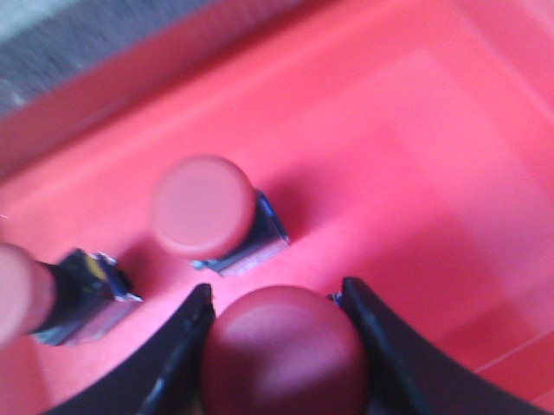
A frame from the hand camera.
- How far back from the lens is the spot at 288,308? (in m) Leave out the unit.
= 0.089
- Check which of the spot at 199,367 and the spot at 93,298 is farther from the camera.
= spot at 93,298
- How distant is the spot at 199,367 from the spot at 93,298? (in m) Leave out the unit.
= 0.113
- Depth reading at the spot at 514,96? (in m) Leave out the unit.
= 0.207
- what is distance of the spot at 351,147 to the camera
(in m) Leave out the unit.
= 0.216
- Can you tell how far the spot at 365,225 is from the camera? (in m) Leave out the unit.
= 0.204
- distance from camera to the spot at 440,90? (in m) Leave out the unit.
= 0.215
